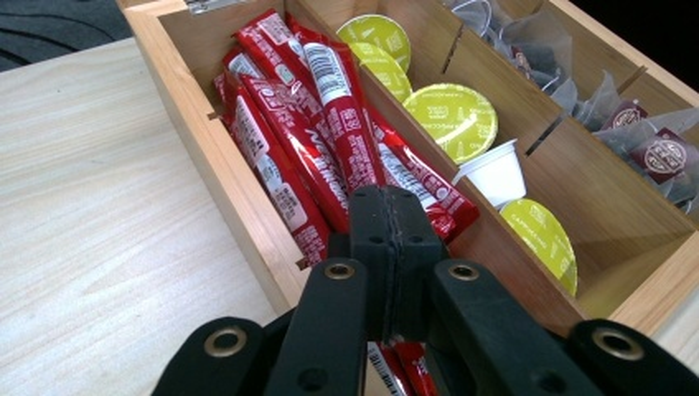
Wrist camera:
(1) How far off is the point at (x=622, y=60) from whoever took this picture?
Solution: about 19.4 centimeters
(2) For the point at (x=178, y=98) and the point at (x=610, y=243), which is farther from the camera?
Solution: the point at (x=610, y=243)
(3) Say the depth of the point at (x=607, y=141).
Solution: about 18.4 centimeters
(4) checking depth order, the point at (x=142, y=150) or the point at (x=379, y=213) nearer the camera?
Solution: the point at (x=379, y=213)
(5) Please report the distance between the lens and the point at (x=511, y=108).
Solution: about 18.7 centimeters
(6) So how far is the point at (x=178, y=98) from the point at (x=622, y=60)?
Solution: about 22.6 centimeters
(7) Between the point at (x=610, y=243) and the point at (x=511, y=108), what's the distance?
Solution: about 8.2 centimeters
